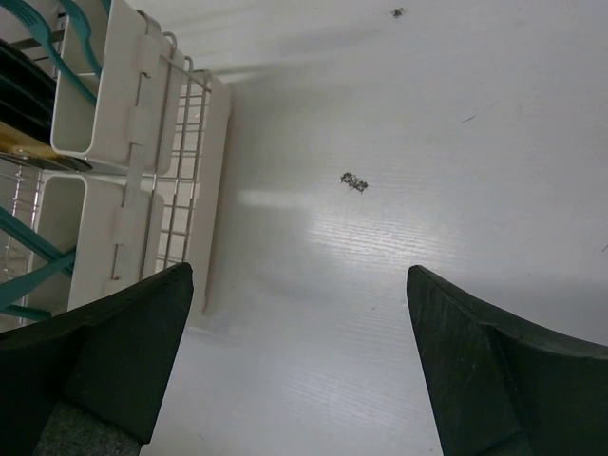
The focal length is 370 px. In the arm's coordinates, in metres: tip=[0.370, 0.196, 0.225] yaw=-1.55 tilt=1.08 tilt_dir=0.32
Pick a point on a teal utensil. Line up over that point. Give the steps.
Teal utensil: pixel (28, 16)
Where the gripper would land: (420, 273)
Offset right in the image ≈ -0.206 m
Offset up in the image ≈ 0.175 m
Image right, in the arm's axes = (cos(yaw), sin(yaw)) = (cos(-1.55), sin(-1.55)) = (0.021, -1.000)
Image up, in the arm's axes = (-sin(yaw), cos(yaw)) = (1.000, 0.021)
Move = offset right × image right + offset up × image up = -0.206 × (0.021, -1.000) + 0.175 × (1.000, 0.021) = (0.171, 0.210) m
Target = tip + move = (0.370, 0.196) + (0.171, 0.210) = (0.541, 0.406) m
Distance to move = √(0.171² + 0.210²) = 0.271 m
Already lined up (within 0.02 m)? 0.271 ≥ 0.02, so no
